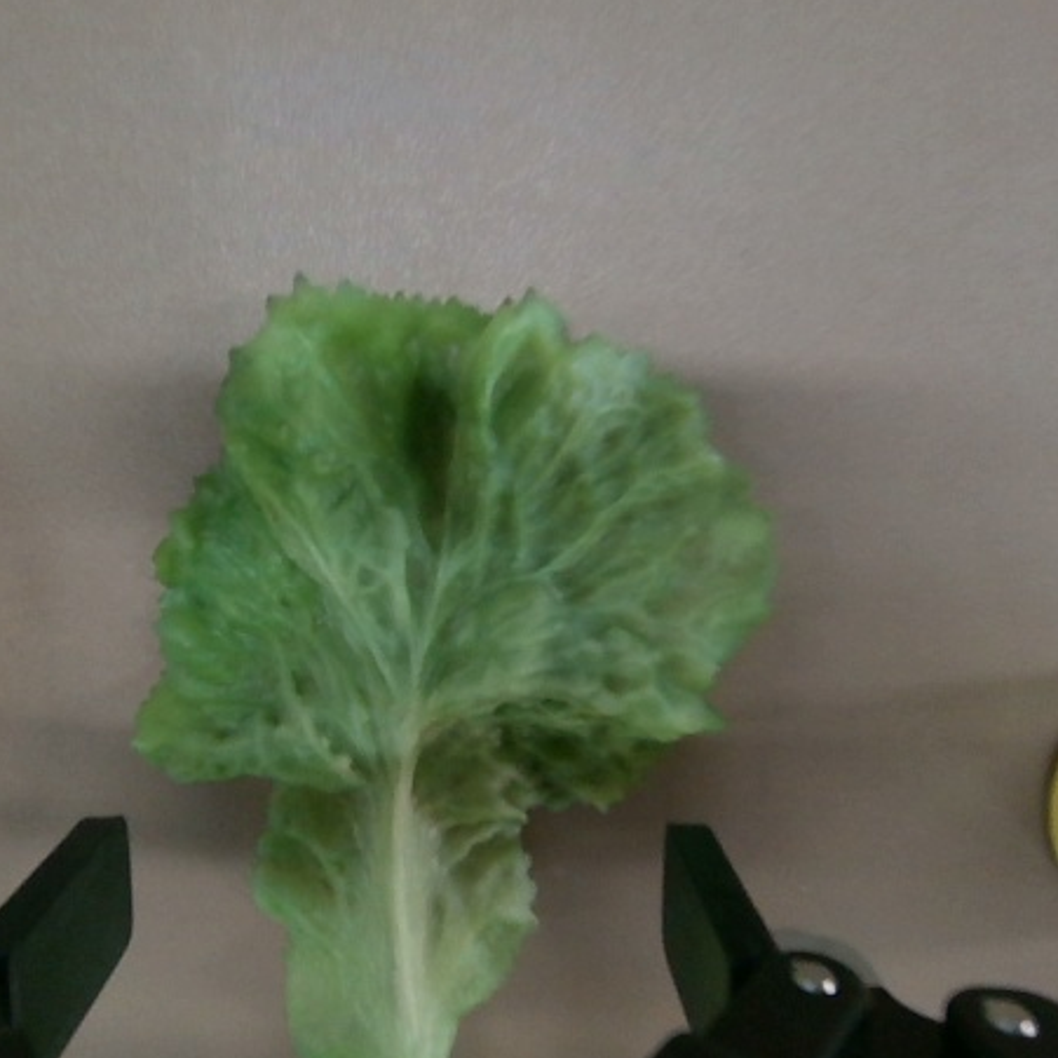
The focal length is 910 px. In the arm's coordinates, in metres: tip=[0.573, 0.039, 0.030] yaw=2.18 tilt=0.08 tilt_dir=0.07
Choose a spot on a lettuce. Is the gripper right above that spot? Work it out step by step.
Lettuce: at (468, 568)
Spot straight below the gripper: (413, 801)
Offset right in the image ≈ 0.011 m
Offset up in the image ≈ 0.047 m
Image right, in the arm's axes = (cos(yaw), sin(yaw)) = (cos(2.18), sin(2.18)) = (-0.572, 0.820)
Image up, in the arm's axes = (-sin(yaw), cos(yaw)) = (-0.820, -0.572)
Move = offset right × image right + offset up × image up = 0.011 × (-0.572, 0.820) + 0.047 × (-0.820, -0.572) = (-0.045, -0.018) m
New position = tip + move = (0.573, 0.039) + (-0.045, -0.018) = (0.528, 0.021) m
Distance to move = √((-0.045)² + (-0.018)²) = 0.048 m
Lined up (within 0.02 m)? 0.048 ≥ 0.02, so no
